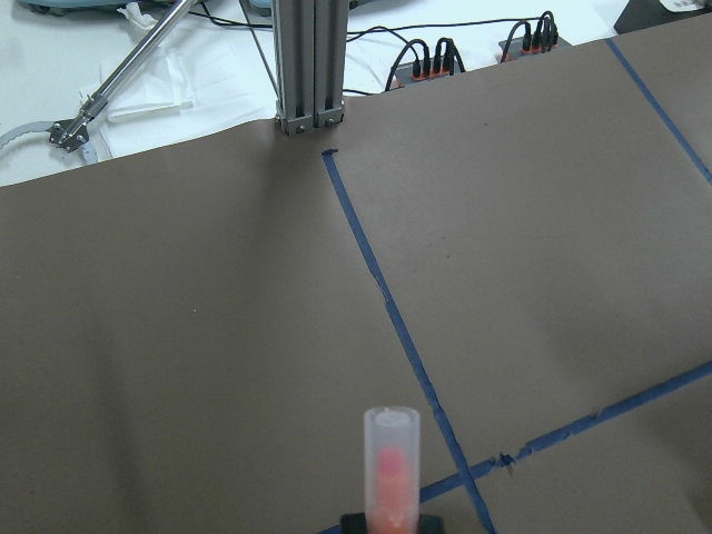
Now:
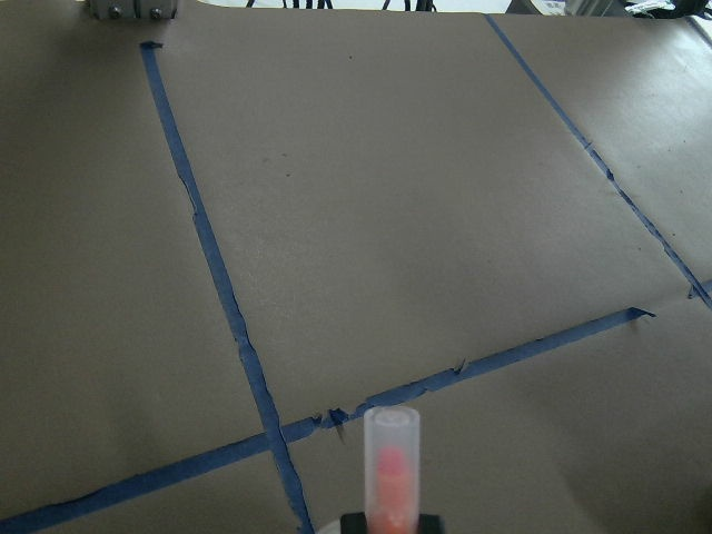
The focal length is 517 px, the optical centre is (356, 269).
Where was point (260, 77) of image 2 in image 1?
[414, 163]
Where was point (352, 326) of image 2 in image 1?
[510, 386]
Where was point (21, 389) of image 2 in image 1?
[304, 449]
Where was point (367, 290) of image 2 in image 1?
[519, 354]
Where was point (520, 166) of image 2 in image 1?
[644, 213]
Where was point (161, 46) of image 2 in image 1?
[337, 150]
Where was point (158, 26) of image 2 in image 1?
[332, 131]
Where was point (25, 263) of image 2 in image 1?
[285, 357]
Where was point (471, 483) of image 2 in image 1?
[607, 504]
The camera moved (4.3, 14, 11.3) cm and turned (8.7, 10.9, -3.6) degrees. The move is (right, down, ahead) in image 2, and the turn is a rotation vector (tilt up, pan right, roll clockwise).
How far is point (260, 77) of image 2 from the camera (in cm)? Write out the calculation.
In image 1: (414, 163)
Lens distortion: small
Corrected for the turn = (414, 163) rotated by (-8.7, -10.9, 3.6) degrees = (319, 244)
Shift in y = 244 - 77 = 167 px
Pixels from centre = 244 - 269 = -25 px
Depth = (focal length * move down - pixels from centre * move ahead) / shift = (517 * 14 - (-25) * 11.3) / 167 = (7238 - (-282.5)) / 167 = 7520.5 / 167 = 45.0 cm
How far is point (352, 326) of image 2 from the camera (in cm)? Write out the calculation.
In image 1: (510, 386)
Lens distortion: small
Corrected for the turn = (510, 386) rotated by (-8.7, -10.9, 3.6) degrees = (402, 473)
Shift in y = 473 - 326 = 147 px
Pixels from centre = 473 - 269 = 204 px
Depth = (focal length * move down - pixels from centre * move ahead) / shift = (517 * 14 - 204 * 11.3) / 147 = (7238 - 2305.2) / 147 = 4932.8 / 147 = 33.6 cm
